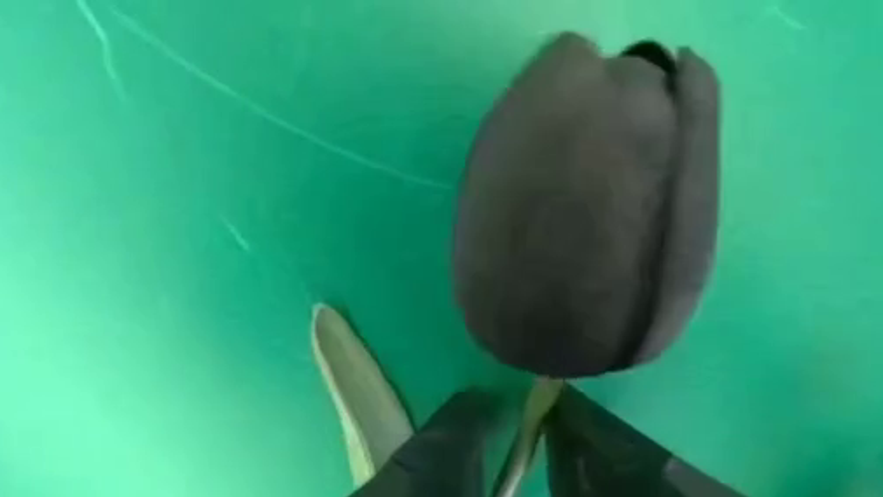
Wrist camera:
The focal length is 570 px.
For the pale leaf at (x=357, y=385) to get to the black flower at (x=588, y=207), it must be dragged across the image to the right.
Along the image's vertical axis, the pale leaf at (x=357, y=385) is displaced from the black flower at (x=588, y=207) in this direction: down.
